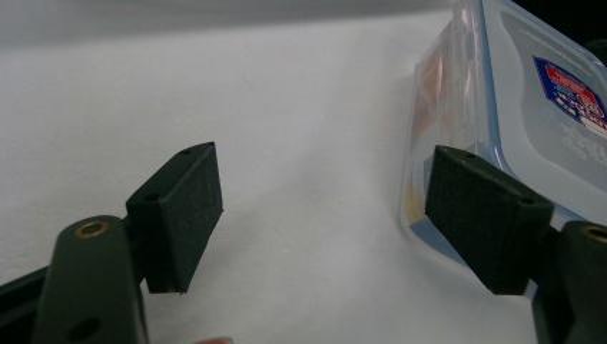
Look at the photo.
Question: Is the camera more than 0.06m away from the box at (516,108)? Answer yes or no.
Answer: Yes.

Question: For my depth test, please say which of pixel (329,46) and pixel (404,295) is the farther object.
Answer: pixel (329,46)

